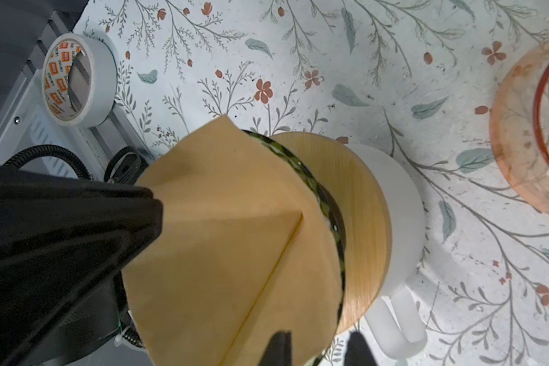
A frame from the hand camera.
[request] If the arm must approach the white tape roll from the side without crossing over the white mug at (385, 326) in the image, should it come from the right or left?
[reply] left
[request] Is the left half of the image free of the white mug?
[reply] yes
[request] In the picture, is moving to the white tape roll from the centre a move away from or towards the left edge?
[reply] towards
